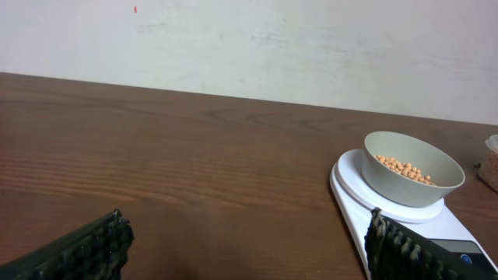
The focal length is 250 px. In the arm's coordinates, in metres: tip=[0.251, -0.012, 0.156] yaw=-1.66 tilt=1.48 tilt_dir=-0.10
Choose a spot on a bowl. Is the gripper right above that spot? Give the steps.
Bowl: at (414, 194)
Spot straight below the gripper: below the image
Offset right in the image ≈ 0.203 m
Offset up in the image ≈ 0.150 m
Image right, in the arm's axes = (cos(yaw), sin(yaw)) = (cos(-1.66), sin(-1.66)) = (-0.089, -0.996)
Image up, in the arm's axes = (-sin(yaw), cos(yaw)) = (0.996, -0.089)
Move = offset right × image right + offset up × image up = 0.203 × (-0.089, -0.996) + 0.150 × (0.996, -0.089) = (0.131, -0.216) m
Target = tip + move = (0.251, -0.012) + (0.131, -0.216) = (0.382, -0.228) m
Distance to move = √(0.131² + (-0.216)²) = 0.253 m
Lined up (within 0.02 m)? 0.253 ≥ 0.02, so no
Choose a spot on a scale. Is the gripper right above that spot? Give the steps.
Scale: at (431, 221)
Spot straight below the gripper: below the image
Offset right in the image ≈ 0.247 m
Offset up in the image ≈ 0.152 m
Image right, in the arm's axes = (cos(yaw), sin(yaw)) = (cos(-1.66), sin(-1.66)) = (-0.089, -0.996)
Image up, in the arm's axes = (-sin(yaw), cos(yaw)) = (0.996, -0.089)
Move = offset right × image right + offset up × image up = 0.247 × (-0.089, -0.996) + 0.152 × (0.996, -0.089) = (0.129, -0.260) m
Target = tip + move = (0.251, -0.012) + (0.129, -0.260) = (0.380, -0.272) m
Distance to move = √(0.129² + (-0.260)²) = 0.290 m
Lined up (within 0.02 m)? 0.290 ≥ 0.02, so no
